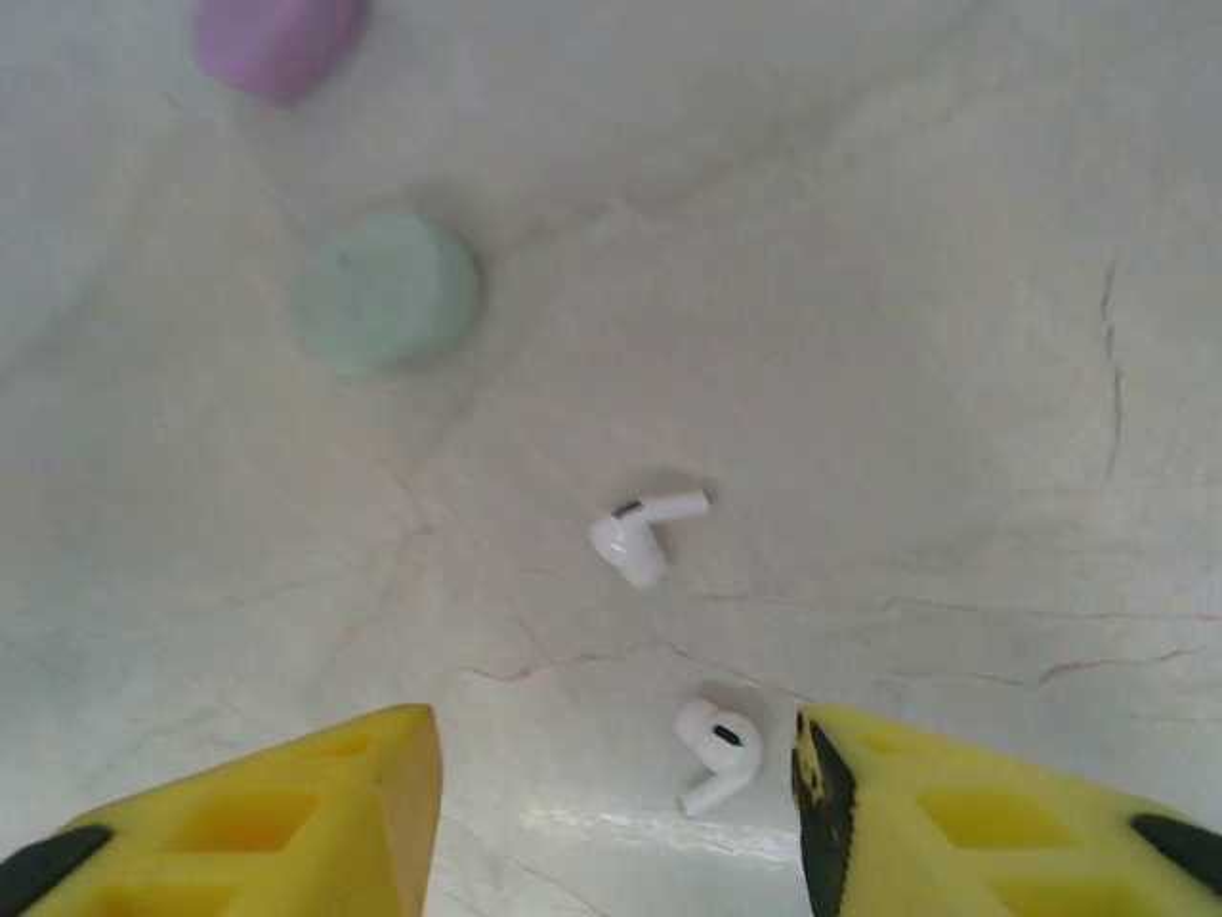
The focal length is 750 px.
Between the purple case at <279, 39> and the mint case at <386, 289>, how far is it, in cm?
9.4 centimeters
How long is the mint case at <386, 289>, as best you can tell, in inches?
2.4 inches
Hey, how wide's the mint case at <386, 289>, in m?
0.043 meters
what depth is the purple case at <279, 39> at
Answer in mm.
230 millimeters
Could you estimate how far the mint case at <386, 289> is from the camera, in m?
0.209 meters
